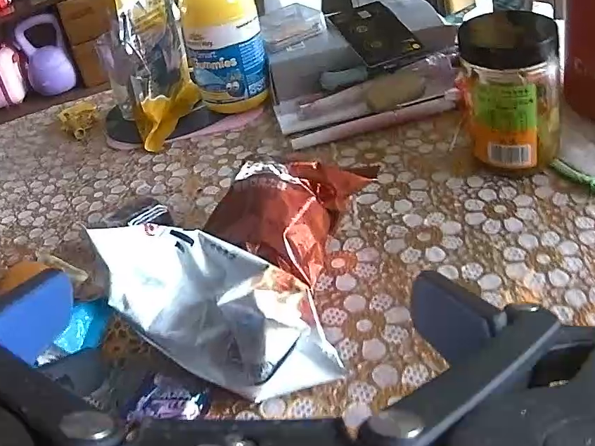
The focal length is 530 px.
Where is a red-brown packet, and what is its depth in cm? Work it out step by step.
Pixel: (284, 218)
Edges: (238, 170), (337, 224)
Size in pixels = sqrt((337 - 238)^2 + (224 - 170)^2) = 113 px
Physical size ≈ 5.4 cm
Depth = focal length * physical size / size in pixels = 530 * 5.4 / 113 = 25.3 cm
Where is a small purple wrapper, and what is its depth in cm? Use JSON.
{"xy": [165, 404], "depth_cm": 19.4}
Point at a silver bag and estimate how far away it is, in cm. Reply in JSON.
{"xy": [213, 300], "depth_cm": 21.4}
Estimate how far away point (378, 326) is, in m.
0.218
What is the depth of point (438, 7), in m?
1.387
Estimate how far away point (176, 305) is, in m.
0.220
